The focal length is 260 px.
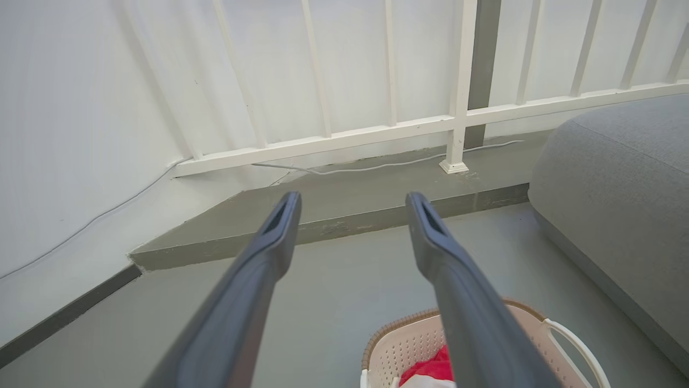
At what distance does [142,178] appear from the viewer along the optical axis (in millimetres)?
698

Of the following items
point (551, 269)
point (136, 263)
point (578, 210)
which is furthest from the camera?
point (136, 263)

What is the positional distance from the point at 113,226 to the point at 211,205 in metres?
0.268

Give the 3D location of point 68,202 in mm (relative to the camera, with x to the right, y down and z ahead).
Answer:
(-652, 43, 588)

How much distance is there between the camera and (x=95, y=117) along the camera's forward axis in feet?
1.916

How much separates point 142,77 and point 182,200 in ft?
1.168

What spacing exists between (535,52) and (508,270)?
1.975 feet

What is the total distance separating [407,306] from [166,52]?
2.821 feet

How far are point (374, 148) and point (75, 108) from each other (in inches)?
33.96

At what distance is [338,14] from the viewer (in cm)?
81.6

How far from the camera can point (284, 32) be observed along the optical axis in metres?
0.828

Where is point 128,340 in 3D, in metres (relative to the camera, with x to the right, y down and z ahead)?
(-0.507, 0.367, 0.587)

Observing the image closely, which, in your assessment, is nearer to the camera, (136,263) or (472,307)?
(472,307)

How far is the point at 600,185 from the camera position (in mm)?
450

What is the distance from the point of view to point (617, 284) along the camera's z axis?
17.09 inches

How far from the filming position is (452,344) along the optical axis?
0.067m

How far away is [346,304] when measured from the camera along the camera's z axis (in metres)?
0.603

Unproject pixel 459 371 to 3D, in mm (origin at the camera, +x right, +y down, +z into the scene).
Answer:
(28, 45, 62)

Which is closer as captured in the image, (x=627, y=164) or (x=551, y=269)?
(x=627, y=164)

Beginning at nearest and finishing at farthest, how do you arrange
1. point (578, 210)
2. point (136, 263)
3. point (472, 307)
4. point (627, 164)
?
point (472, 307) → point (627, 164) → point (578, 210) → point (136, 263)

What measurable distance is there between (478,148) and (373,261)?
61.6 cm

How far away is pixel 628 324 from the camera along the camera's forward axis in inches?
18.64

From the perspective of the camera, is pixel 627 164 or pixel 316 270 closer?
pixel 627 164
